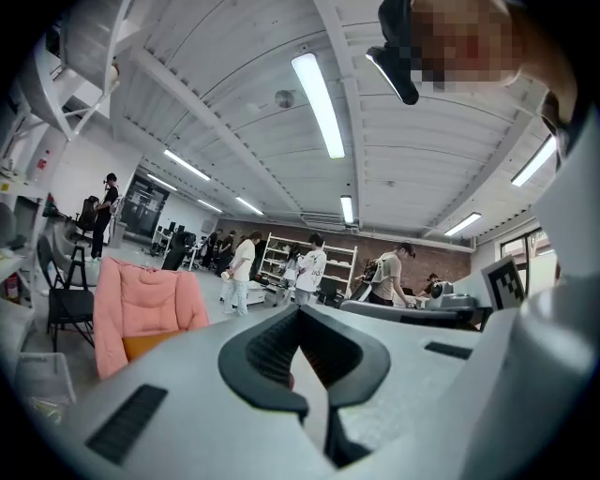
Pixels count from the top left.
Depth to pixel <236, 275>, please. 2.05 m
How far away does pixel <210, 284> sit from the point where this was shot? 3.31 m
Measure how far pixel <374, 253> and pixel <236, 275> are from each other. 3.88 m
Now find how far pixel <310, 172> is from pixel <208, 290>. 3.46 m
